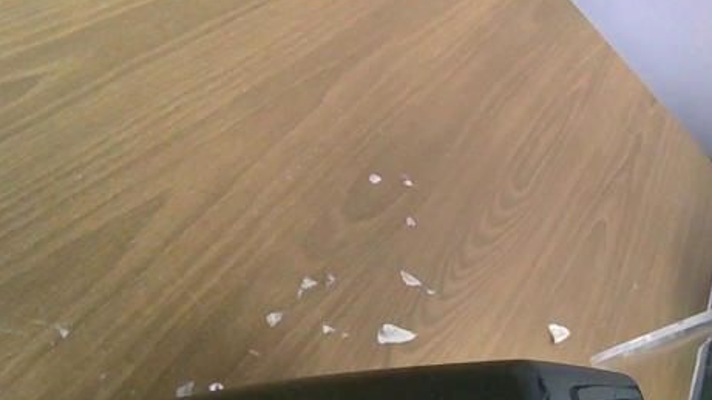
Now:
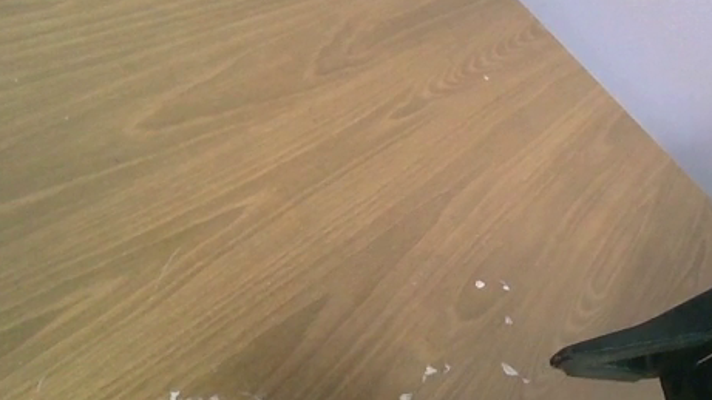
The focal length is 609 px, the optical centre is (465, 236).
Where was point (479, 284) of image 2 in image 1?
[374, 179]
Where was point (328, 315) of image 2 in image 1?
[167, 218]
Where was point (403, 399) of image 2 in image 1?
[272, 319]
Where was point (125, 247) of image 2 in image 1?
out of view
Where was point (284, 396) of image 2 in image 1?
[101, 322]
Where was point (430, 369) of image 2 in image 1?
[308, 282]
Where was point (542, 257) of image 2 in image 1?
[454, 147]
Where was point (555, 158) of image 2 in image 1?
[472, 33]
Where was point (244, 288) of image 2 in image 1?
[41, 183]
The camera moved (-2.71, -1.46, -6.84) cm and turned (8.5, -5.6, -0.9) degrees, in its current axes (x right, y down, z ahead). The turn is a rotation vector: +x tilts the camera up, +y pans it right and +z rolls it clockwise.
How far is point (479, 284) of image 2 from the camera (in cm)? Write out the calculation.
Same point in image 1: (374, 179)
Lens distortion: small
With the camera's turn undone = (374, 179) rotated by (-8.5, 5.6, 0.9) degrees = (435, 269)
Parallax in x = 435 − 479 = -44 px
Pixels from centre = 435 − 465 = -30 px
Depth = (focal length × move right − pixels from centre × move ahead) ÷ parallax = (609 × (-2.71) − (-30) × (-6.84)) ÷ (-44) = (-1650.39 − 205.2) ÷ (-44) = -1855.59 ÷ (-44) = 42.2 cm
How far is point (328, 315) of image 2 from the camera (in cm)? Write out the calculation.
Same point in image 1: (167, 218)
Lens distortion: small
With the camera's turn undone = (167, 218) rotated by (-8.5, 5.6, 0.9) degrees = (236, 304)
Parallax in x = 236 − 328 = -92 px
Pixels from centre = 236 − 465 = -229 px
Depth = (focal length × move right − pixels from centre × move ahead) ÷ parallax = (609 × (-2.71) − (-229) × (-6.84)) ÷ (-92) = (-1650.39 − 1566.36) ÷ (-92) = -3216.75 ÷ (-92) = 35.0 cm
